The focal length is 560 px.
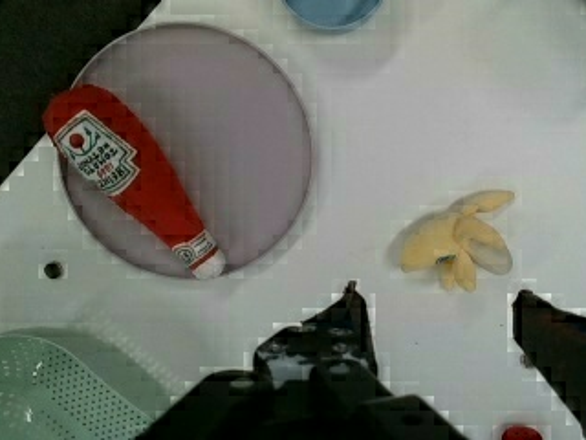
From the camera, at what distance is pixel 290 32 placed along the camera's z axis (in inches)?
21.78

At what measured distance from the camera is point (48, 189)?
567 mm

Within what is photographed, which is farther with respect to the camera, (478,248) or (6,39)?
(6,39)

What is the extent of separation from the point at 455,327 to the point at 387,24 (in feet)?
0.993

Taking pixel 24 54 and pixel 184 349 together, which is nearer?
pixel 184 349

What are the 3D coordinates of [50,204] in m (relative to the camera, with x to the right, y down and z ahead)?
(-0.234, -0.015, 0.567)

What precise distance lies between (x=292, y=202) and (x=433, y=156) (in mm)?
145

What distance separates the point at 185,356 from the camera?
55.8 centimetres

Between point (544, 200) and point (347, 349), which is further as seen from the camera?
point (544, 200)

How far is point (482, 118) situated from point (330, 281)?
0.218 metres

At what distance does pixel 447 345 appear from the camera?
1.772 ft

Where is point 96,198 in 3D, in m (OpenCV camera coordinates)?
(-0.190, -0.020, 0.561)

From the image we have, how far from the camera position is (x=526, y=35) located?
540 mm

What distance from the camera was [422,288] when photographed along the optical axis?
1.781 ft

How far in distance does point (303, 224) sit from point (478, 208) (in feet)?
0.556

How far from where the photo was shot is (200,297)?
558 mm

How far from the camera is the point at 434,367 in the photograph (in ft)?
1.772

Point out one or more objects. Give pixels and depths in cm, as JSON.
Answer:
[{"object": "round grey plate", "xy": [238, 118], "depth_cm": 55.2}, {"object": "red ketchup bottle", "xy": [132, 180], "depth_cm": 49.4}]
